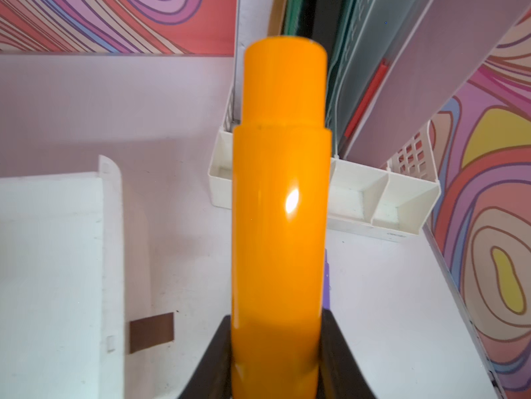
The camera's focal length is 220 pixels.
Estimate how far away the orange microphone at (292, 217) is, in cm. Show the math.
Real size ≈ 3.2 cm
Opposite edges: (232, 217), (326, 218)
Size in pixels = sqrt((326 - 232)^2 + (218 - 217)^2) = 94 px
Distance = focal length * real size / size in pixels = 220 * 3.2 / 94 = 7.5 cm
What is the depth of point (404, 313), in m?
0.343
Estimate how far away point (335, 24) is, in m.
0.181
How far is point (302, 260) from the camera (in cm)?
7.2
